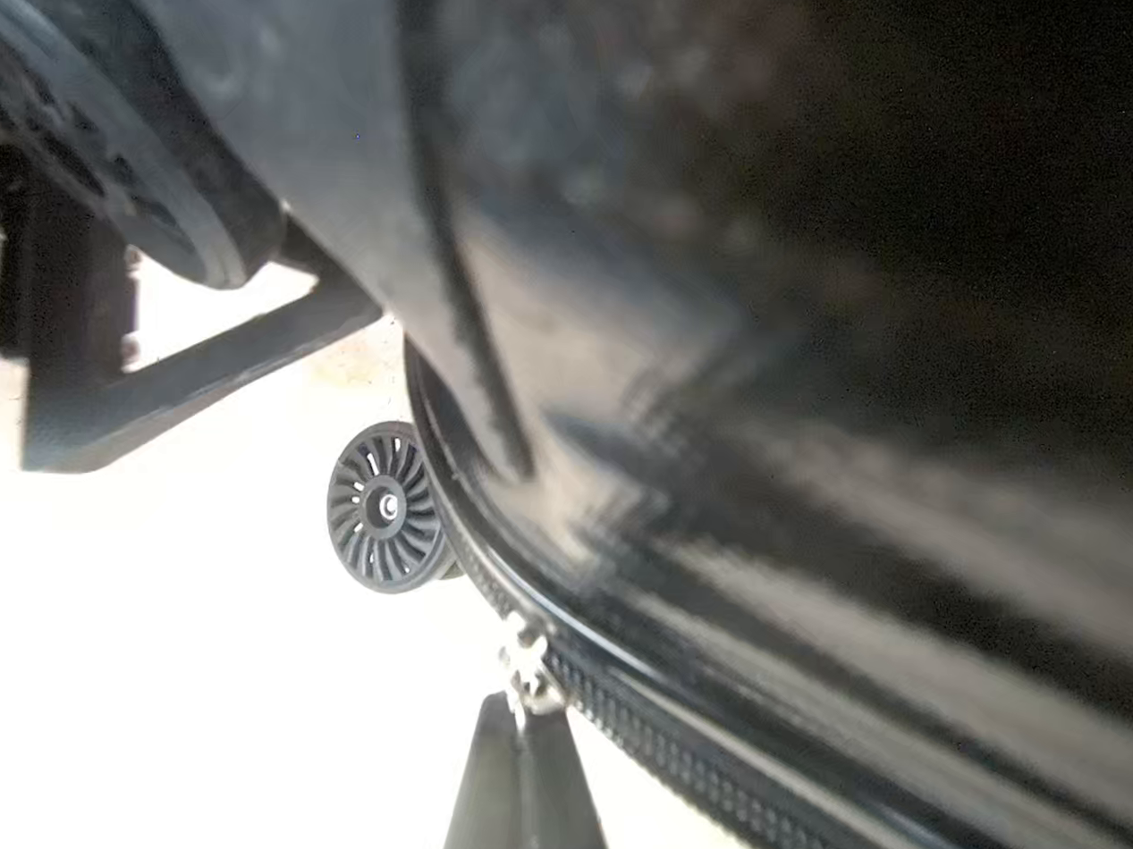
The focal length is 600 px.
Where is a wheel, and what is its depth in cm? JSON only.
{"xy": [381, 514], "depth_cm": 23.3}
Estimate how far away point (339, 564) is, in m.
0.24
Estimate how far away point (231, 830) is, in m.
0.20
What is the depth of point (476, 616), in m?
0.22
